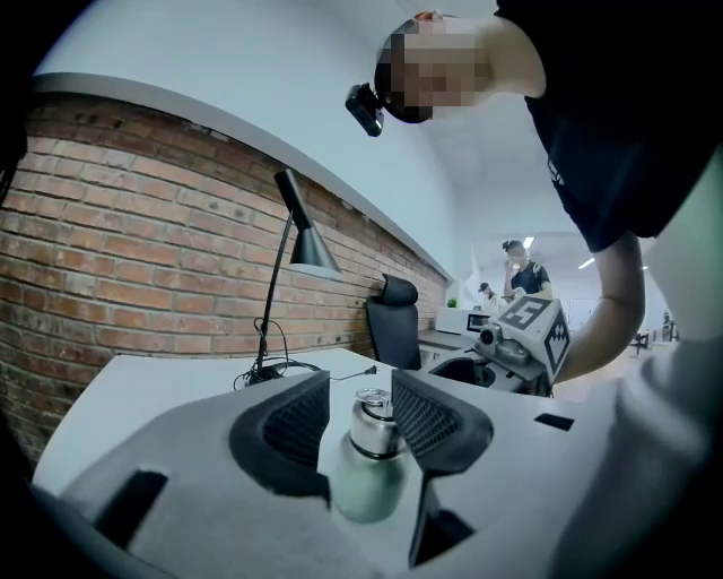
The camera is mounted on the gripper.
steel lid visible?
Yep

Which of these is closer to the viewer: point x=503, y=176 or point x=273, y=305?
Point x=273, y=305

Point x=293, y=276 — depth? Give it in centimeters.
61.4 cm

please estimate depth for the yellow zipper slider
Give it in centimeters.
No yellow zipper slider in this image

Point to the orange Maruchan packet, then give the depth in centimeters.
Not in frame

